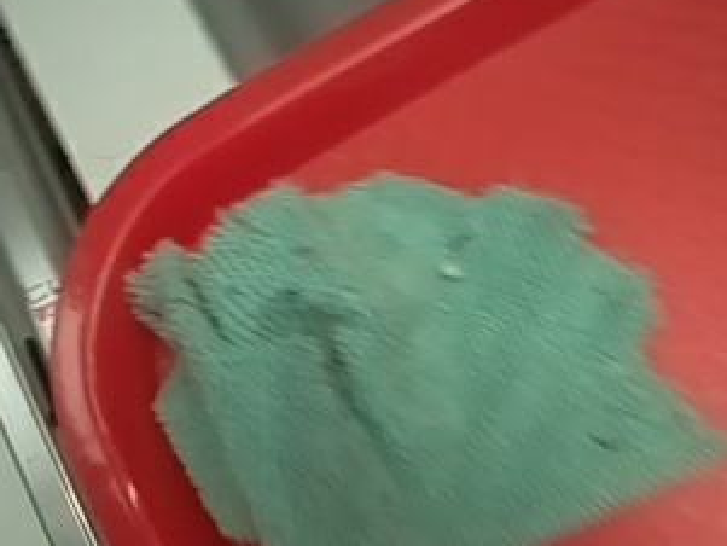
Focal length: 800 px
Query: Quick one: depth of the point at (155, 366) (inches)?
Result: About 7.1 inches
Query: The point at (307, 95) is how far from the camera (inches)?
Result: About 7.2 inches
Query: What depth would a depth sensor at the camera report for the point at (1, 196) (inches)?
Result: About 8.5 inches
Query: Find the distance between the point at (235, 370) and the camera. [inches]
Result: About 6.3 inches
